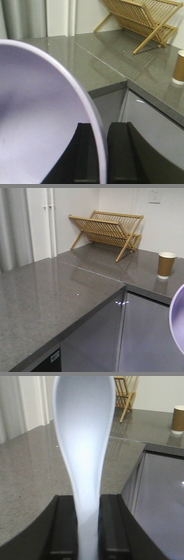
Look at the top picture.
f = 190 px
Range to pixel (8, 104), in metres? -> 0.155 metres
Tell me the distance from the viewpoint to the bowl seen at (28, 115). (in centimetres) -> 15.7 centimetres
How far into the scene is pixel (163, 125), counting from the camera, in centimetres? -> 73.3 centimetres
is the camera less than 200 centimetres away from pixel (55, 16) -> yes
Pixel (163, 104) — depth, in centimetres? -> 70.1 centimetres
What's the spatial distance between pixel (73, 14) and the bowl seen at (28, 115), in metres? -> 1.151 metres
